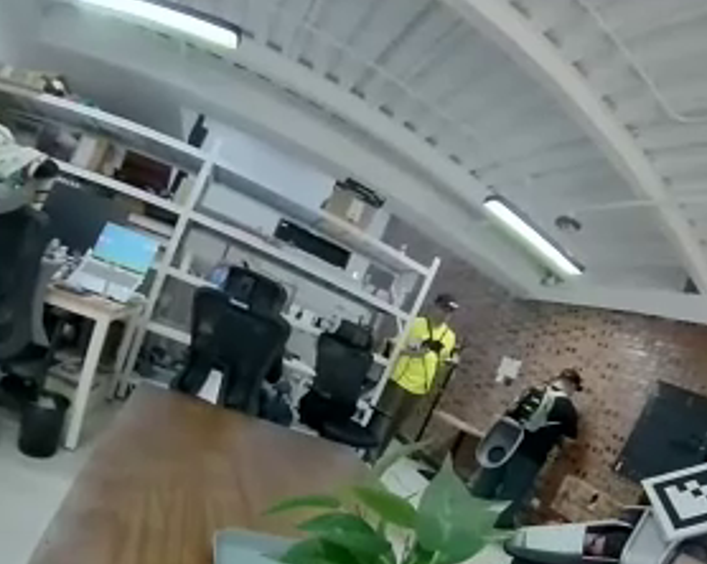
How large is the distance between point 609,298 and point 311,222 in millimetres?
3137

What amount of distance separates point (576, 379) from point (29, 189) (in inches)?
167.97

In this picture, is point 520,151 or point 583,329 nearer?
point 520,151

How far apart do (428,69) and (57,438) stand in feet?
10.45

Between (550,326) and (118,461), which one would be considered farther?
(550,326)

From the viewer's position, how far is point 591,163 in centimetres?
280.8

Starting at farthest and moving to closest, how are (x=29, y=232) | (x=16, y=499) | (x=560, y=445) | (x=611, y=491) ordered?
1. (x=560, y=445)
2. (x=611, y=491)
3. (x=29, y=232)
4. (x=16, y=499)

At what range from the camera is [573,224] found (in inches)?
113.08

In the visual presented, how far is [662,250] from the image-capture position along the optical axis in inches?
124.25

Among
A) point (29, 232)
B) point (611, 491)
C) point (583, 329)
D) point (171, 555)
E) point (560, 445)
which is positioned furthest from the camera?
point (583, 329)

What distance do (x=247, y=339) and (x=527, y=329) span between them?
382.8 centimetres

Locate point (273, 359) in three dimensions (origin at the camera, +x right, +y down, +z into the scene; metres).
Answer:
(-0.400, 0.371, 1.872)

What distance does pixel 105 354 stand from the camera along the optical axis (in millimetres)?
2464

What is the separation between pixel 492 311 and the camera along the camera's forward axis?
530.5cm

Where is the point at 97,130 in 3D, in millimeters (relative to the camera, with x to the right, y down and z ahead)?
(-1950, -1317, 2842)

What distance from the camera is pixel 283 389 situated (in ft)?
7.00

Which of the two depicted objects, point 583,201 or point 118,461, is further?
point 583,201

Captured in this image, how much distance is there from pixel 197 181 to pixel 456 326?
4229 mm

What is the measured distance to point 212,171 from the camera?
301.5 cm

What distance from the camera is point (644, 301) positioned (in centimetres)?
340.9

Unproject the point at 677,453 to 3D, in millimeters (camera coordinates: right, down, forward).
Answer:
(1994, 869, 1762)

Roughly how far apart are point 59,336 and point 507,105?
3.08 m

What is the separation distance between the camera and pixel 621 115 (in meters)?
2.19
